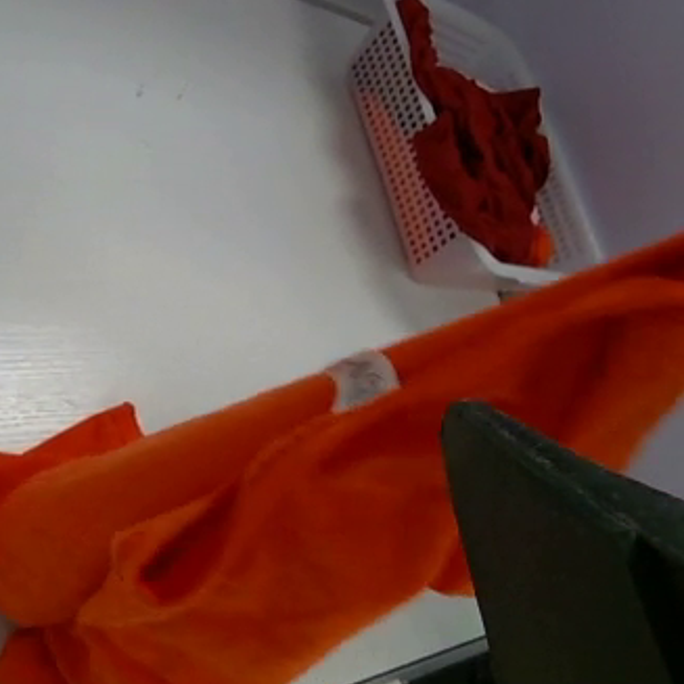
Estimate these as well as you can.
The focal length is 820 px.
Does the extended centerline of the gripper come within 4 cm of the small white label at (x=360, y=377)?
No.

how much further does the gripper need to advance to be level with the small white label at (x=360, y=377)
6.1 cm.

